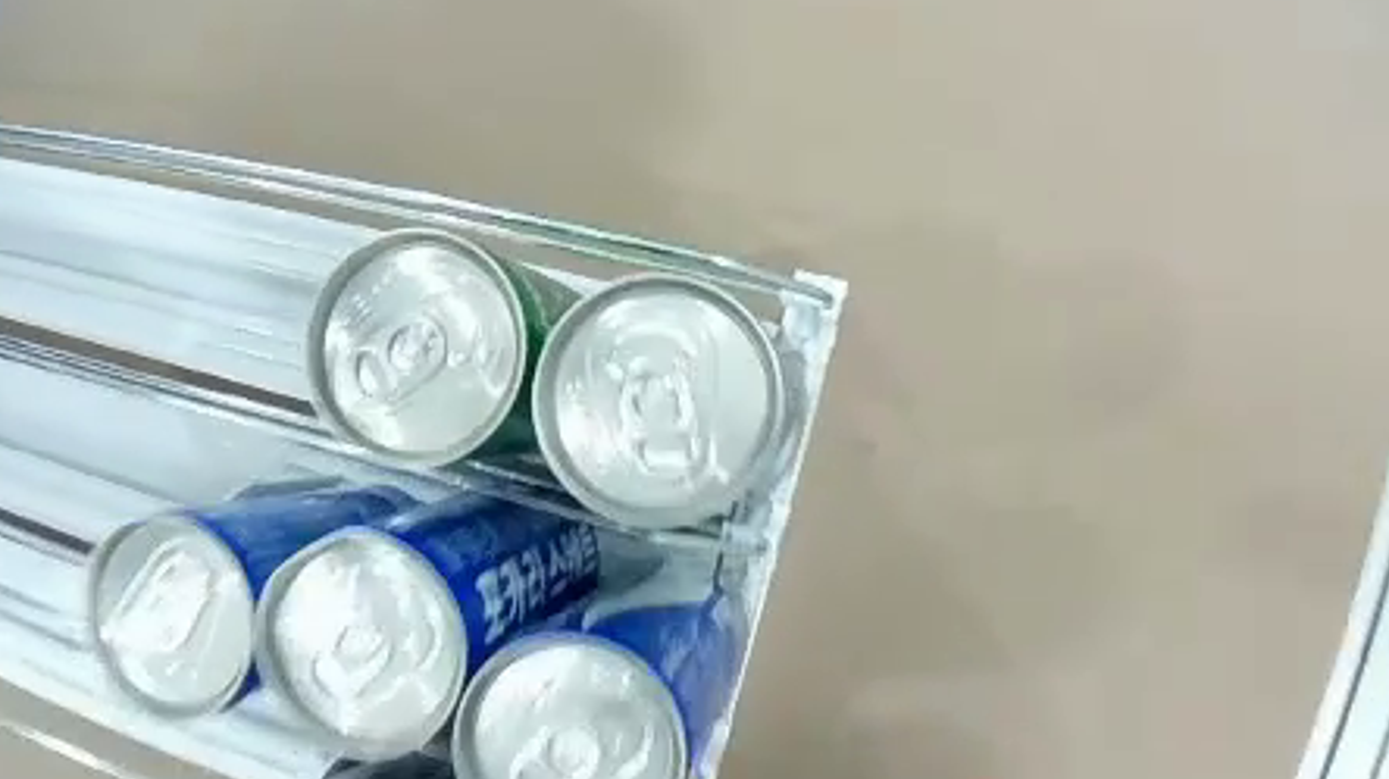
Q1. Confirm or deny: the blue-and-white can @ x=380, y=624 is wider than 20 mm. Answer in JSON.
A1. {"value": true}

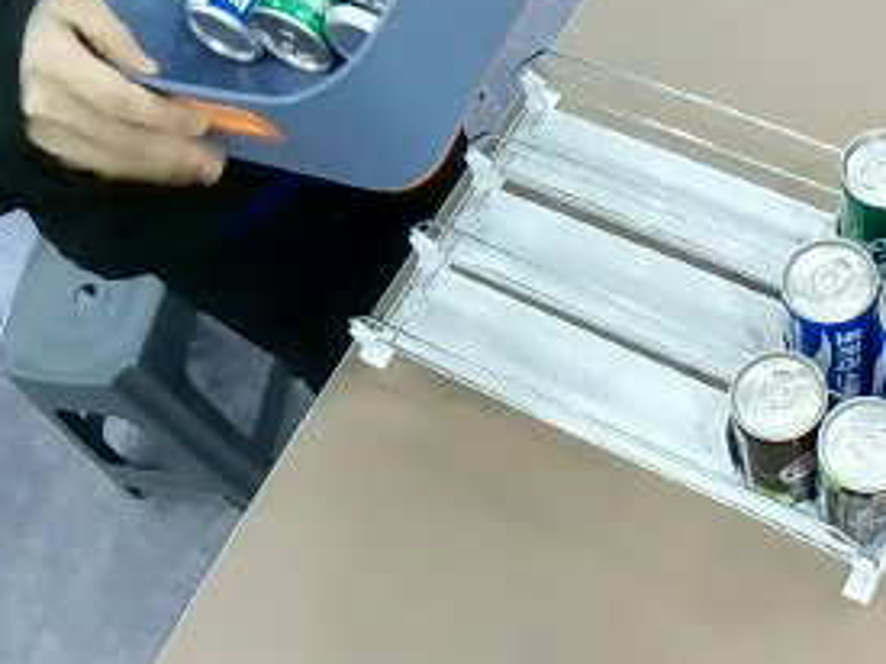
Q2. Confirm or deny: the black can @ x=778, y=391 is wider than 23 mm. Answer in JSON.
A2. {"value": true}

